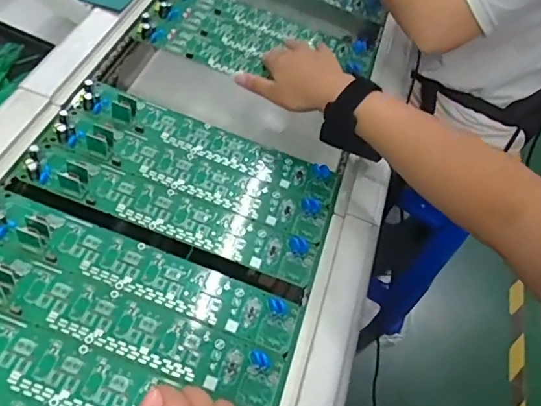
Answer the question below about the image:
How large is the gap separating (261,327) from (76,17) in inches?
17.07

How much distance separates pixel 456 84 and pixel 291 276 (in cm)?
49.2

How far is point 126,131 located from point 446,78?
512 mm

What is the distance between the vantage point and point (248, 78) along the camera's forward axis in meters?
0.538

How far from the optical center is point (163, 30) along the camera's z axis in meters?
0.594

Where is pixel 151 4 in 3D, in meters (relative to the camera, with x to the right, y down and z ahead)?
(-0.145, -0.243, 0.607)

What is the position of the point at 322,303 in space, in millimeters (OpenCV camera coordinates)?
(44, 86, 423)

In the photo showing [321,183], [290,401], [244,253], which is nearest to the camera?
[290,401]

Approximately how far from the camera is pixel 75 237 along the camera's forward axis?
424 mm

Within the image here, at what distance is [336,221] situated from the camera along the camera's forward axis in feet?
1.601

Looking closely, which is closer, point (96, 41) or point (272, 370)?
point (272, 370)

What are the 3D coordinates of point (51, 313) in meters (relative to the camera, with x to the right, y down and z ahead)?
(-0.169, 0.086, 0.384)

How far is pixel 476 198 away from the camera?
410 millimetres

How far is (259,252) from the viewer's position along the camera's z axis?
0.454 meters

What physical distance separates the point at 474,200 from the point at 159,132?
1.007 ft

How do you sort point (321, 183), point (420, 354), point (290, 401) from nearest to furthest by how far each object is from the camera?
point (290, 401)
point (321, 183)
point (420, 354)

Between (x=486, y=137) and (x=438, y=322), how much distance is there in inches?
27.56

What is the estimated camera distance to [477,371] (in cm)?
131.5

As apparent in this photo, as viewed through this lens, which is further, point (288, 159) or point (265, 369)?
point (288, 159)

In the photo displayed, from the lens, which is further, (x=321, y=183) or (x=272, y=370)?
(x=321, y=183)

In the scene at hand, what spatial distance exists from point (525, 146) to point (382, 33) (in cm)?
33.3

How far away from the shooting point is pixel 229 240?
0.457m

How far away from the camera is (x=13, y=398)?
0.347 m
